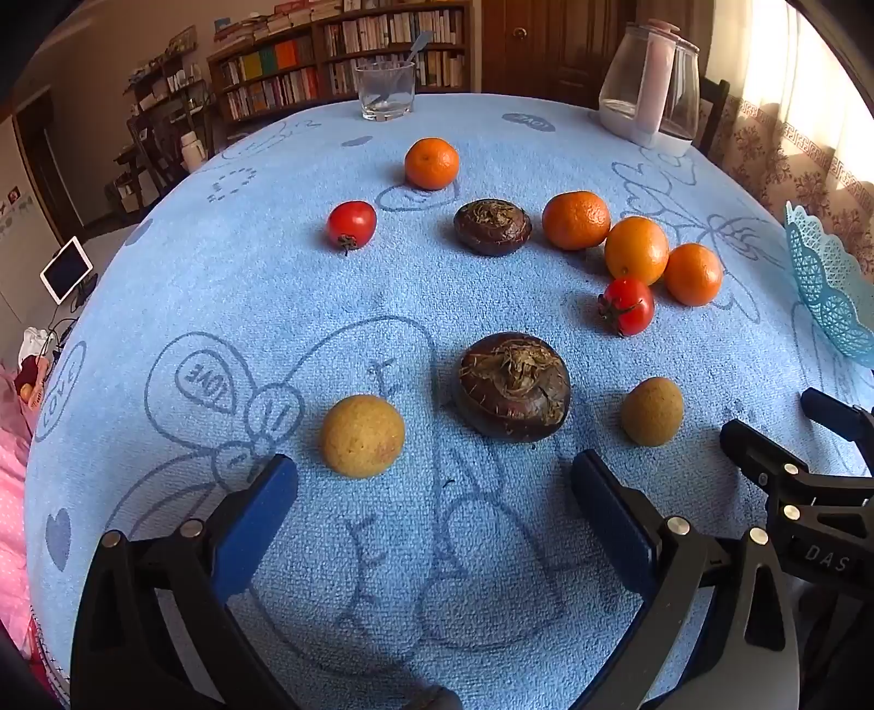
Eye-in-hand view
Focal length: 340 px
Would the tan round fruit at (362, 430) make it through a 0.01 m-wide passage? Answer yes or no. No.
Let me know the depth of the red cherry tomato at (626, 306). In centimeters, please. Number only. 12.9
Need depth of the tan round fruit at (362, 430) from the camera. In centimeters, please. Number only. 9.6
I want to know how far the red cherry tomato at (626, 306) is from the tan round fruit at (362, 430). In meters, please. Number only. 0.119
